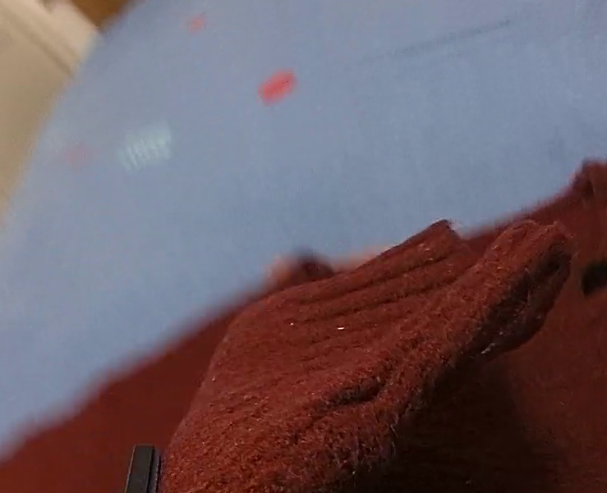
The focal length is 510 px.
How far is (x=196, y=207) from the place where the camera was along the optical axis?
1.483 feet

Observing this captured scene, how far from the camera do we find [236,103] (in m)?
0.544

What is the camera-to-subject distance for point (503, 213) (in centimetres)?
27.3

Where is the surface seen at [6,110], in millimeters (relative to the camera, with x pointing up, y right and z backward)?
(478, -922, -1416)

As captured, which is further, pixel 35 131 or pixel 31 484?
pixel 35 131

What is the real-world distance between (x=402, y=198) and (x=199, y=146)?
0.908 ft

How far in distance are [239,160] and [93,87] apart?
0.721 m

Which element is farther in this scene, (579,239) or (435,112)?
(435,112)

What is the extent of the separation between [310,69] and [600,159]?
1.062ft

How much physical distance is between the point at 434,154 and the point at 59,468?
35.5 centimetres

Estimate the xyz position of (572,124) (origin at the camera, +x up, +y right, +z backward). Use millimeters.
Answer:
(81, 174, -287)

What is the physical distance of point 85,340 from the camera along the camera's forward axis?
0.419m

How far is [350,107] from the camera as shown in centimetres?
42.4

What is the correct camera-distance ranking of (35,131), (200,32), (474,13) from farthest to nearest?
(35,131) > (200,32) > (474,13)

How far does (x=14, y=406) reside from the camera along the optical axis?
0.416m

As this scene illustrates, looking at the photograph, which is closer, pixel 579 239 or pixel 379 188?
pixel 579 239

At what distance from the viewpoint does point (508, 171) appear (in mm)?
291

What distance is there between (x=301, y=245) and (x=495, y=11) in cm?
28.9

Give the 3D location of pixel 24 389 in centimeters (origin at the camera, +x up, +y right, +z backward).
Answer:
(-13.5, -26.6, -42.6)

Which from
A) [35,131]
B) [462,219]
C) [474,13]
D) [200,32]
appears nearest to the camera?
[462,219]

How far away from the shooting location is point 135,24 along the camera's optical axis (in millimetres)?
1254

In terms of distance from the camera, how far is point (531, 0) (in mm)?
393

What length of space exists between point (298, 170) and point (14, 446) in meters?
0.345
